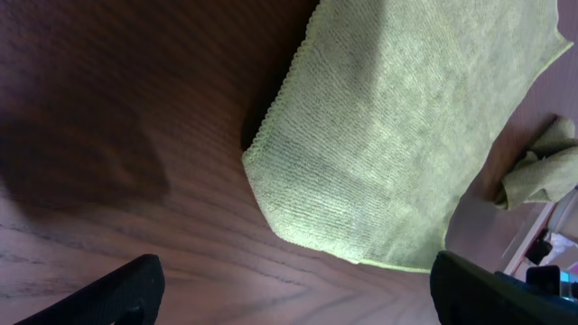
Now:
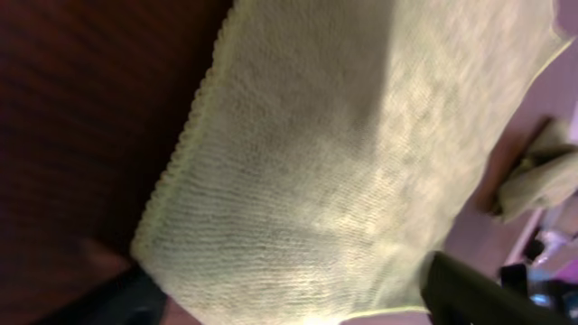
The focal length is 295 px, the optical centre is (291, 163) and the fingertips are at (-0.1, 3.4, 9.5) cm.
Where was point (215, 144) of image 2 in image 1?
[298, 91]
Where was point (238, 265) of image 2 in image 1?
[303, 180]
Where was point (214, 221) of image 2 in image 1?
[291, 144]
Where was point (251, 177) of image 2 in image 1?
[313, 121]
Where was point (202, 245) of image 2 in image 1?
[286, 157]
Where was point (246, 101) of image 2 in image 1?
[319, 65]
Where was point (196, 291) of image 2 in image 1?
[277, 189]
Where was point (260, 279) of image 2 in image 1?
[314, 197]
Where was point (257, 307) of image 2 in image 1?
[310, 219]
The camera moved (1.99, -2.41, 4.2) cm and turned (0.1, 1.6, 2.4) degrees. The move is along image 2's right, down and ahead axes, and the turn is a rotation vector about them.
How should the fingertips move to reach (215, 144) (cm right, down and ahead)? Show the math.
Match in image 1: (298, 91)
Lens distortion: small
With the camera's turn undone = (298, 91) rotated by (-0.1, -1.6, -2.4) degrees = (287, 91)
Shift in x = 287 - 215 = 72 px
Pixels from centre = 287 - 291 = -4 px
Depth = (focal length * move right - pixels from centre * move ahead) / shift = (295 * 1.99 - (-4) * 4.2) / 72 = (587.05 - (-16.8)) / 72 = 603.85 / 72 = 8.4 cm
Right of the camera = (x - centre x) * depth / focal length = (215 - 291) * 8.4 / 295 = -2.2 cm
Down from the camera = (y - centre y) * depth / focal length = (144 - 163) * 8.4 / 295 = -0.5 cm
Offset = (right, down, depth) - fingertips = (-2.2, -0.5, 8.4) - (-0.1, 3.4, 9.5) = (-2.1, -3.9, -1.1) cm
If I closed now, would that point be between the fingertips? no
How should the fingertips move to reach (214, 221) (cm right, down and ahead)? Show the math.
Match in image 1: (291, 144)
Lens distortion: small
With the camera's turn undone = (291, 144) rotated by (-0.1, -1.6, -2.4) degrees = (282, 145)
Shift in y = 145 - 221 = -76 px
Pixels from centre = 145 - 163 = -18 px
Depth = (focal length * move down - pixels from centre * move ahead) / shift = (295 * (-2.41) - (-18) * 4.2) / (-76) = (-710.95 - (-75.6)) / (-76) = -635.35 / (-76) = 8.4 cm
Right of the camera = (x - centre x) * depth / focal length = (214 - 291) * 8.4 / 295 = -2.2 cm
Down from the camera = (y - centre y) * depth / focal length = (221 - 163) * 8.4 / 295 = 1.7 cm
Offset = (right, down, depth) - fingertips = (-2.2, 1.7, 8.4) - (-0.1, 3.4, 9.5) = (-2.1, -1.7, -1.1) cm
If I closed now, would that point be between the fingertips? no
